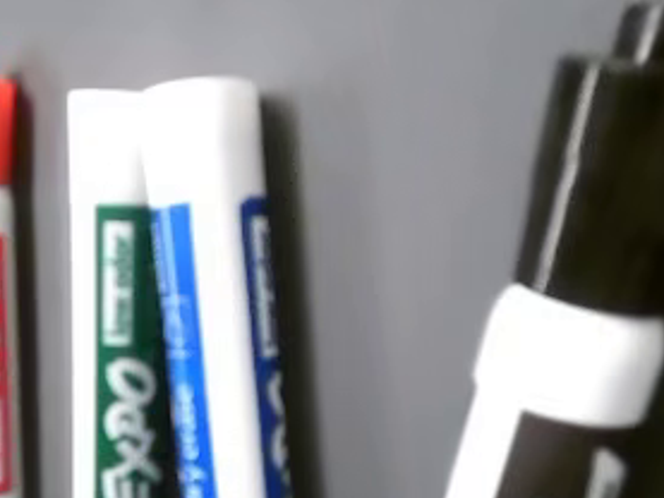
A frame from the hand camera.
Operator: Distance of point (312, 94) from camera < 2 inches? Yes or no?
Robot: no
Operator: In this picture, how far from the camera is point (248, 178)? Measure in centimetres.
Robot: 13.0 centimetres
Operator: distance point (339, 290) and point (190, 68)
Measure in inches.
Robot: 2.1 inches
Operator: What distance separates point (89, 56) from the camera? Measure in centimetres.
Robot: 17.7 centimetres
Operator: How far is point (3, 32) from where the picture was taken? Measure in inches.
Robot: 8.0 inches
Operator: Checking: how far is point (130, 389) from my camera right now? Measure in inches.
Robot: 5.9 inches
